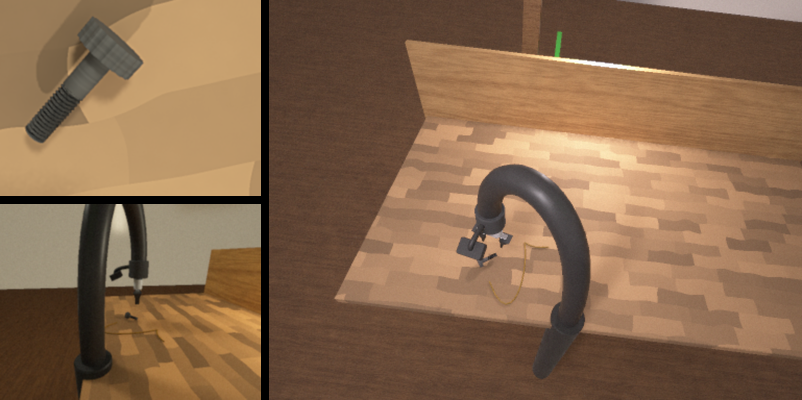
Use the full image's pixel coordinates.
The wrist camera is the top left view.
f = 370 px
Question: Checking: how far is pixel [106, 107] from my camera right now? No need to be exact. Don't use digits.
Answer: Eighteen centimetres

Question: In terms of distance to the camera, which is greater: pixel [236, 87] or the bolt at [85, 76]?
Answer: Pixel [236, 87]

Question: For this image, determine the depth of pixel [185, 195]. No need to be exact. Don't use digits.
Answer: Twenty-one centimetres

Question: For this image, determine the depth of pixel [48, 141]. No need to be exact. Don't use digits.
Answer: Nineteen centimetres

